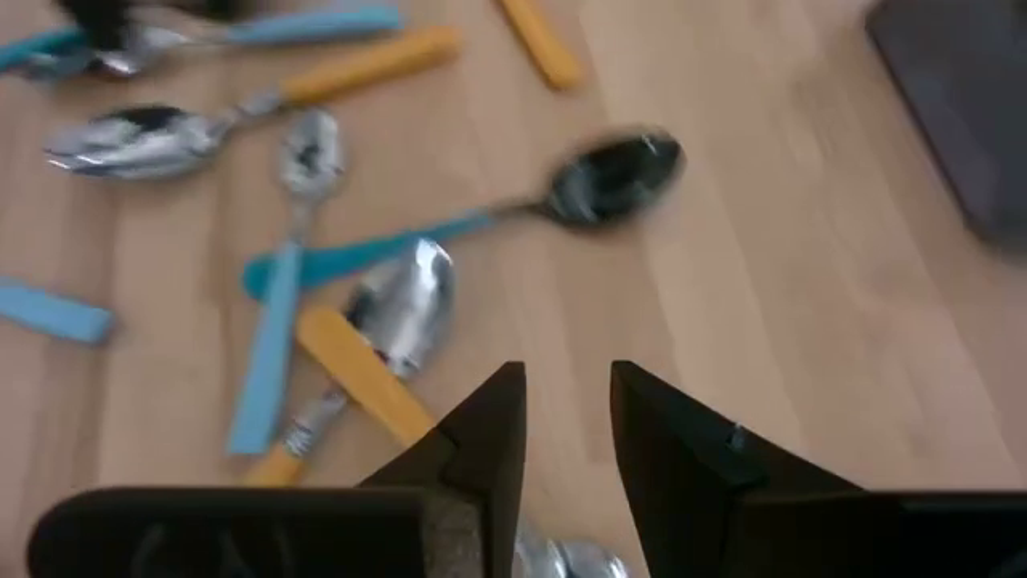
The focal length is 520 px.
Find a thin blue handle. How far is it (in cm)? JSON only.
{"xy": [262, 395], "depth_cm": 19.8}
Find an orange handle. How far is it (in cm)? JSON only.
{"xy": [422, 48], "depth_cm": 26.7}
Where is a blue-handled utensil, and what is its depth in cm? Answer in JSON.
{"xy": [615, 177], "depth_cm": 23.1}
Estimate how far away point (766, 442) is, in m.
0.070
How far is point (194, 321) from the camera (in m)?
0.215
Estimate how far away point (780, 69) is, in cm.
29.3
